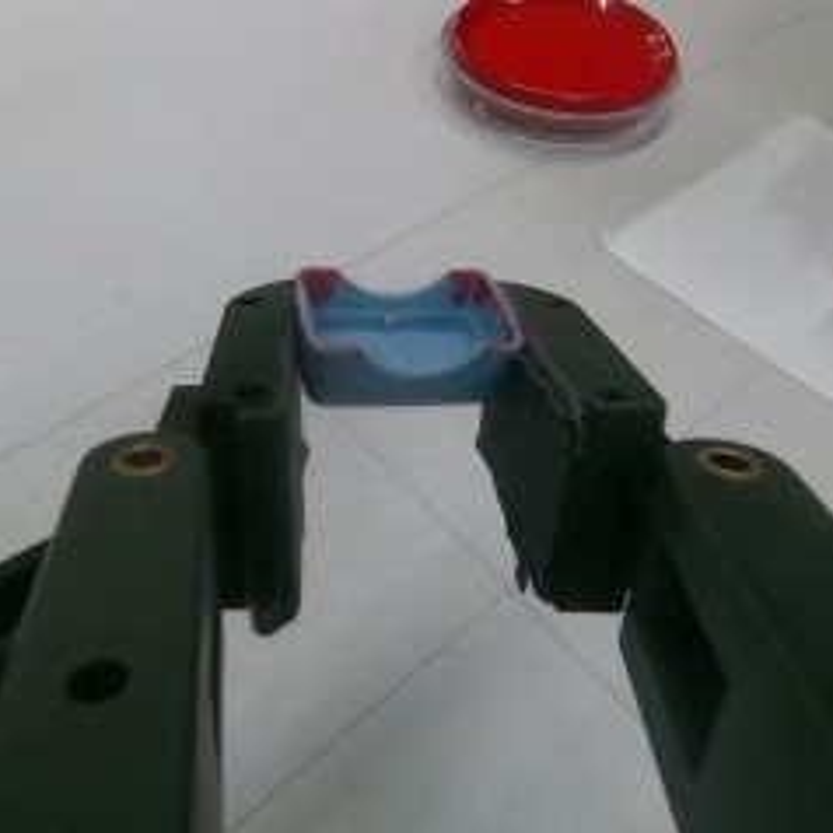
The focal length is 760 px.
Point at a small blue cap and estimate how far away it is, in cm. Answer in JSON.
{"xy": [407, 334], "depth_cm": 8.4}
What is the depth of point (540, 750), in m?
0.14
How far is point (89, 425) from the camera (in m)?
0.17
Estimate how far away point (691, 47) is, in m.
0.28
